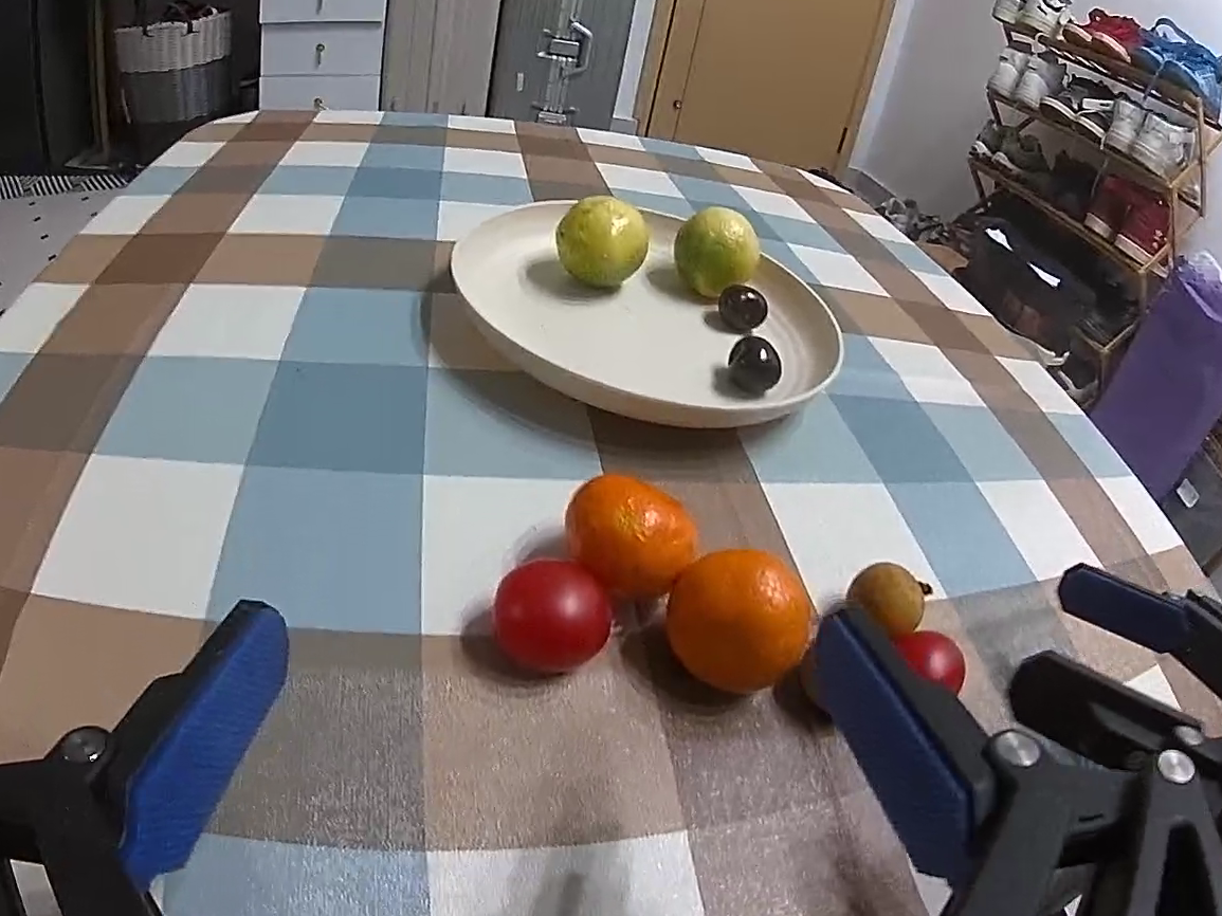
Question: Moving the center of a region of interest from the orange near (742, 615) over to the red tomato near (548, 605), is the horizontal move to the left or right?
Options: left | right
Answer: left

Question: Scanning the photo from the right edge inward, does the red tomato near (548, 605) show up later than the orange near (742, 615)?
Options: yes | no
Answer: yes

